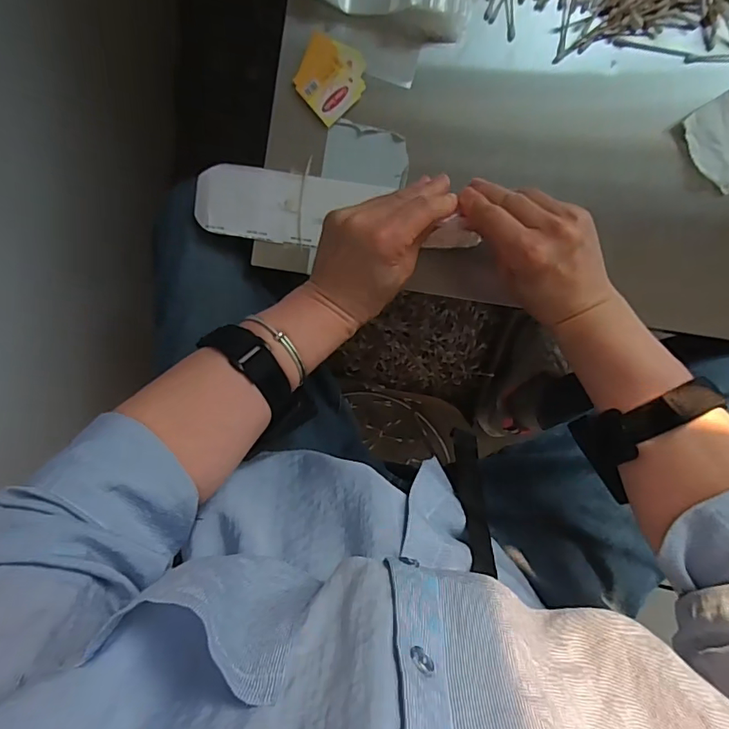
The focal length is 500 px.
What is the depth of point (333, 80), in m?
0.436
